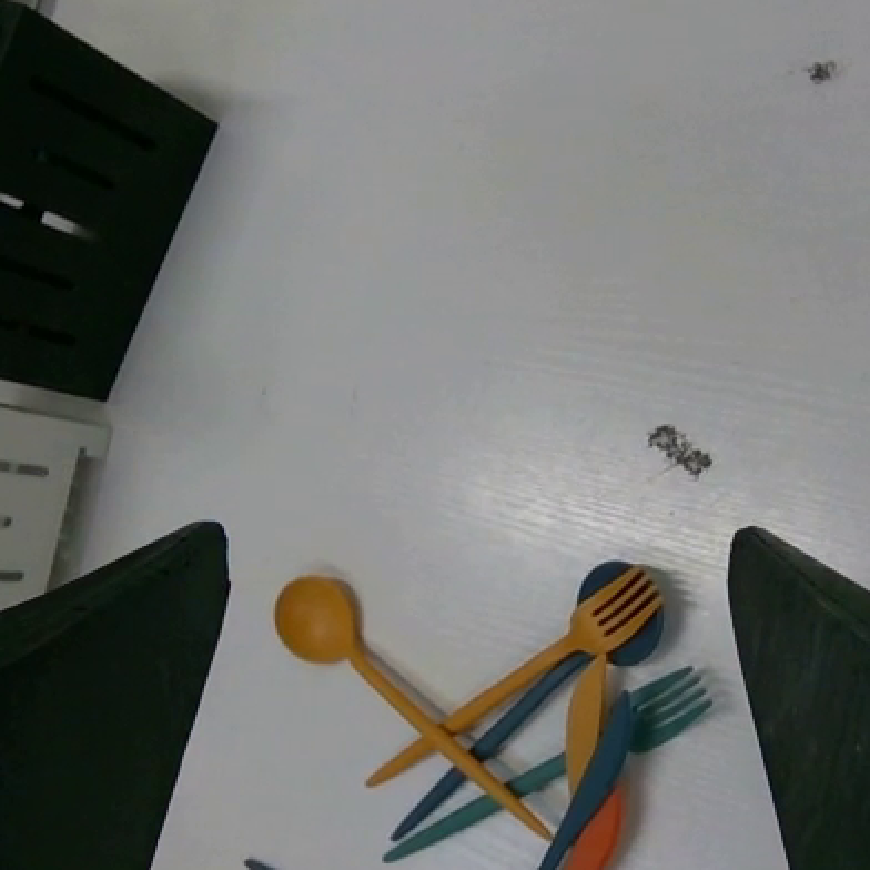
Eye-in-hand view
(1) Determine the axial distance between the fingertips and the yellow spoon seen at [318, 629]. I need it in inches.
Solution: 4.7 in.
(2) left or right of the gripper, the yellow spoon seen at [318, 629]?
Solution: Left.
